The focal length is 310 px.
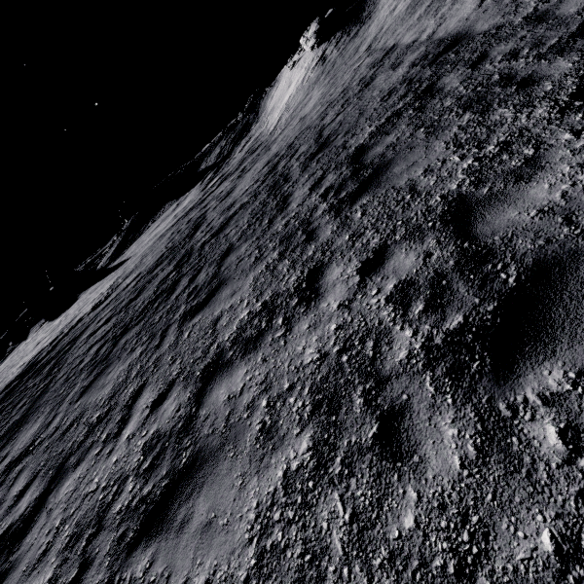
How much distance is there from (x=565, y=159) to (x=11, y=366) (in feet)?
91.0

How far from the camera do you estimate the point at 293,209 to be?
751cm

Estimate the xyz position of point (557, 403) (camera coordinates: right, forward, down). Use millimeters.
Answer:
(1713, 2045, 722)

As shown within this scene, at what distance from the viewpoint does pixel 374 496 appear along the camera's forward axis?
2.29 m

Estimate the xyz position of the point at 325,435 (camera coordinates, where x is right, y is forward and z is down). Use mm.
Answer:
(308, 2886, 1336)

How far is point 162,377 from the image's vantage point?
5771 mm

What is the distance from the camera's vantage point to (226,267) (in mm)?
7666

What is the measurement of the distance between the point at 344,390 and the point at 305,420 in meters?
0.50

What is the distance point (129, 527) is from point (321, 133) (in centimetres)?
1092

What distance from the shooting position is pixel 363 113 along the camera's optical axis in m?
9.14

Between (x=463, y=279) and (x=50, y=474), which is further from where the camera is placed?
(x=50, y=474)

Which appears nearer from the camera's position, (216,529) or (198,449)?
(216,529)

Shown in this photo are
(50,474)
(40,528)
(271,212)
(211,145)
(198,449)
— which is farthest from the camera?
(211,145)

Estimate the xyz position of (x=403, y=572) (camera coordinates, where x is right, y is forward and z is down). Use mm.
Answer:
(685, 1911, 1733)

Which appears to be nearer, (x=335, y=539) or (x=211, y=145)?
(x=335, y=539)

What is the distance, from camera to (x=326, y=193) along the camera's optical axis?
695 centimetres

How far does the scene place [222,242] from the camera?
9236mm

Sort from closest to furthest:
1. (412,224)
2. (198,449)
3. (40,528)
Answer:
(198,449) → (412,224) → (40,528)

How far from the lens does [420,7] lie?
1244 centimetres

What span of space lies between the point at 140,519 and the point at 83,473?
8.17 feet

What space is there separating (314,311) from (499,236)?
226cm

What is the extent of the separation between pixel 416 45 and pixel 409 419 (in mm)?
12342

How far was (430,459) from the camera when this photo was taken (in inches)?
88.4
